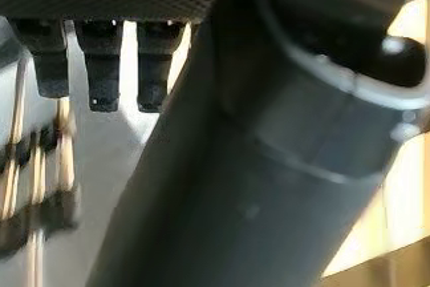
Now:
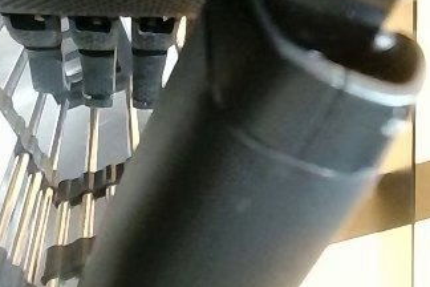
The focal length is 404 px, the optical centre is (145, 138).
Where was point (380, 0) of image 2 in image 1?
on the gripper
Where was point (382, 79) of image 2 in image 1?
on the gripper
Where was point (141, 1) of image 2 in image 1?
on the gripper
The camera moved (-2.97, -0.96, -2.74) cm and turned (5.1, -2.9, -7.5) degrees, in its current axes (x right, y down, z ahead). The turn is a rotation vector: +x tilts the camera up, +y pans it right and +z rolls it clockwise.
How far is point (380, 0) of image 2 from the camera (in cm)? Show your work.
Match in image 1: it moves with the camera, so can't triangulate
Depth by eye ≈ 5.1 cm
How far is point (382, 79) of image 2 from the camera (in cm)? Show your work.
Match in image 1: it moves with the camera, so can't triangulate
Depth by eye ≈ 4.9 cm
